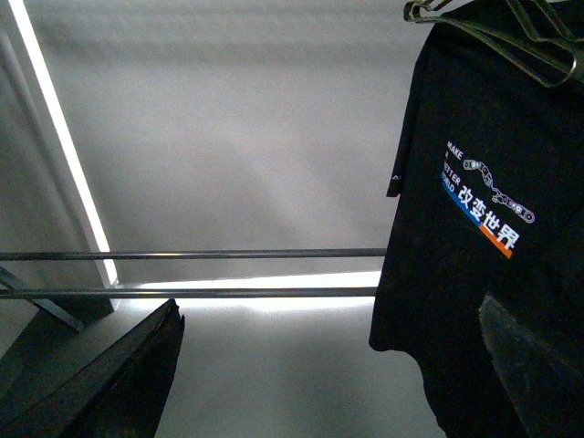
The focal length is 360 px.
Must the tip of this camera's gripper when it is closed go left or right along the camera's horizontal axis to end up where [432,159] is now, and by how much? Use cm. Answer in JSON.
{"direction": "right", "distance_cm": 23.8}

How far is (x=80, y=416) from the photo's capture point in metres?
0.062

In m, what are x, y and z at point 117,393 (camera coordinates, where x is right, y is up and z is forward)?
(-0.034, -0.033, 0.070)

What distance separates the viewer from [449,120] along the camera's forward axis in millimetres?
600

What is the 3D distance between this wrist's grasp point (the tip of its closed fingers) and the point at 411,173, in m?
0.623

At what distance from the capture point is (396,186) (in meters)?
0.740

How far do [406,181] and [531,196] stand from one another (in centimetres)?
25.6

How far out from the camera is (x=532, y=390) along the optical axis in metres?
0.079

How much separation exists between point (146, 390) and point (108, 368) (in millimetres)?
12

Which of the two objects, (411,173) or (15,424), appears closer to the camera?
(15,424)

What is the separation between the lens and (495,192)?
50.9 centimetres

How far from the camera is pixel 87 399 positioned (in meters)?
0.065

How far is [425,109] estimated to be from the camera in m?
0.633

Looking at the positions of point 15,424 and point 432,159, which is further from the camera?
point 432,159

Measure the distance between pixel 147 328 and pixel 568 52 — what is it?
0.404 m

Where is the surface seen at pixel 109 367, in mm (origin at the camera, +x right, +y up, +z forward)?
(-37, -29, 73)

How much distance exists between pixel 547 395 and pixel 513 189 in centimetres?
47.8

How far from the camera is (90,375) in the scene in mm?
72

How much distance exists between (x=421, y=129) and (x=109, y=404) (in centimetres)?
66.5

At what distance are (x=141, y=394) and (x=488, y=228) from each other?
54.8cm

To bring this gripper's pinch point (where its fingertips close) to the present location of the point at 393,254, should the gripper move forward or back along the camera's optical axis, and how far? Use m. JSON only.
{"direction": "forward", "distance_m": 0.643}

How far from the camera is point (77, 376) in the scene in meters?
0.069

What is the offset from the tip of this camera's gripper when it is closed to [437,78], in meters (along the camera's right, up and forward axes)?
(0.236, 0.267, 0.507)

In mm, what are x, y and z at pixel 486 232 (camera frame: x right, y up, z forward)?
(285, -13, 530)
